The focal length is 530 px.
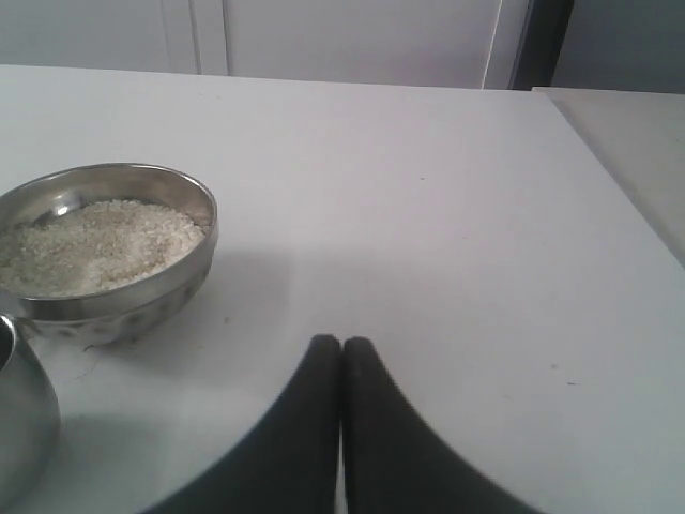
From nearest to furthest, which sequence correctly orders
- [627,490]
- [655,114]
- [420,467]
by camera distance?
[420,467], [627,490], [655,114]

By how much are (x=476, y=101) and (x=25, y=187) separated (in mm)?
535

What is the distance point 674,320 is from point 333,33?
29.29 inches

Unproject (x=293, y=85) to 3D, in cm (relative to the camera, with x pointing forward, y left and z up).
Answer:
(71.1, 6.4, 20.0)

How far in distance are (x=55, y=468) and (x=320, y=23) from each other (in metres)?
0.828

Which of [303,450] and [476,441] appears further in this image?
[476,441]

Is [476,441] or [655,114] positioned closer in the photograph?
[476,441]

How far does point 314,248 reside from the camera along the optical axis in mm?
425

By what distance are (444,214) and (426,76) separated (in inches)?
23.12

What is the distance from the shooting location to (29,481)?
10.11 inches

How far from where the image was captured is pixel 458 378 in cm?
32.7

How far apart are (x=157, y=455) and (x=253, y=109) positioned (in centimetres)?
44.8

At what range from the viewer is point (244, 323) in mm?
355

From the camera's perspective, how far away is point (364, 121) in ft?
2.052

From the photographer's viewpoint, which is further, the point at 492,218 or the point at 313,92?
the point at 313,92

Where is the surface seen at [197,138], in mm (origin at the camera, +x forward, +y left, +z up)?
(568, 154, 102)

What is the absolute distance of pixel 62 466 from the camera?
0.271 metres

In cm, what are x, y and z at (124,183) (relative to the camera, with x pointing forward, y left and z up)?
(35.7, 14.5, 3.4)

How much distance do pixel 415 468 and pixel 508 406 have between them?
0.880ft

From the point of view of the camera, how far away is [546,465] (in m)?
0.284

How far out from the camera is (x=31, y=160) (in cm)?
50.9

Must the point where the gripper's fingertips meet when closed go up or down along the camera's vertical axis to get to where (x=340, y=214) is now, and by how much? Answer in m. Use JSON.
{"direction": "up", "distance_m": 0.049}

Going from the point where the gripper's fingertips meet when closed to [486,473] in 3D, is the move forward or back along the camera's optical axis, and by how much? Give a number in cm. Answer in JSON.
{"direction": "forward", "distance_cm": 15.8}

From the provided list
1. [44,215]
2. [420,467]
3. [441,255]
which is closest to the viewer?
[420,467]

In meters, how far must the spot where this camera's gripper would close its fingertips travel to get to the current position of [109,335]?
0.212

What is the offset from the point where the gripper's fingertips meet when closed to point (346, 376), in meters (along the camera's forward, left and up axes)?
(-0.023, -0.001, 0.006)

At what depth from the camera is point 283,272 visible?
0.399 m
